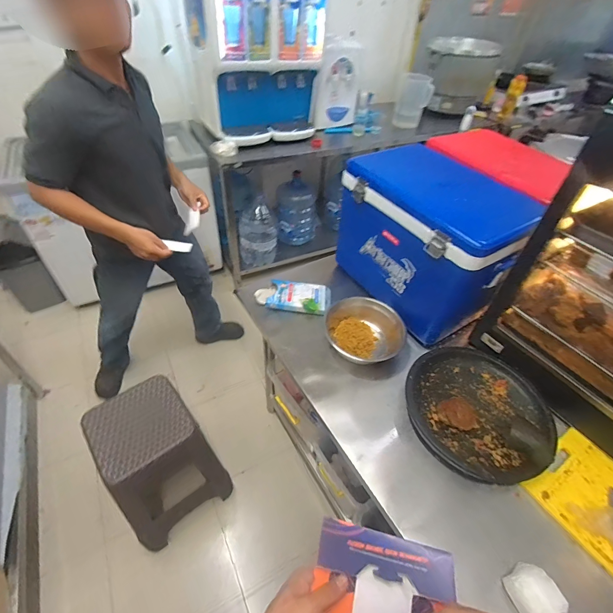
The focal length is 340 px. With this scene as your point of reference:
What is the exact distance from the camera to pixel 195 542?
128.7 cm

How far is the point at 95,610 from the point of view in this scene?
1128mm

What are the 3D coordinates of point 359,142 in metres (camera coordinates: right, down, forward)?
(0.331, -1.025, 2.110)

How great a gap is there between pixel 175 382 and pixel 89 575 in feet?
2.631

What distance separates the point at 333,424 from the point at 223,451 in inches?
36.27

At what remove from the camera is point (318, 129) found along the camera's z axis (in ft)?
6.700

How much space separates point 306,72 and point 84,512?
86.98 inches

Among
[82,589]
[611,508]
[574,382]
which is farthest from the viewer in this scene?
[82,589]

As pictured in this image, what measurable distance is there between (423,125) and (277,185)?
3.467ft

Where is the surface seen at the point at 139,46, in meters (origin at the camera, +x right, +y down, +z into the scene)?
(-0.896, -1.397, 1.818)

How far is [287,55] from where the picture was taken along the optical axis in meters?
1.585

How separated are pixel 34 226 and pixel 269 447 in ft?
5.024

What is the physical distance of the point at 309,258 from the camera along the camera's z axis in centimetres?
256.7

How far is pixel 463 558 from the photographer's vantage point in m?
0.653

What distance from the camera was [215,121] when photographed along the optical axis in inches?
68.72

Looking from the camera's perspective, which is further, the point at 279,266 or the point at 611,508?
the point at 279,266

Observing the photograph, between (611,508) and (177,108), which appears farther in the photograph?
(177,108)

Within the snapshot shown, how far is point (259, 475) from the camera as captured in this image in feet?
4.840

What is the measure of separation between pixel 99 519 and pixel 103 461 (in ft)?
1.898

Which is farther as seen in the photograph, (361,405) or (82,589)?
(82,589)

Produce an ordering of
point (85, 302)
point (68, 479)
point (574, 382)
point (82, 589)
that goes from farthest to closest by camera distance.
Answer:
point (85, 302) → point (68, 479) → point (82, 589) → point (574, 382)

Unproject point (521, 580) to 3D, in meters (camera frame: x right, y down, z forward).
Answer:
(0.378, 0.481, 0.594)

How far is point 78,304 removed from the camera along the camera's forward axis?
1.956m
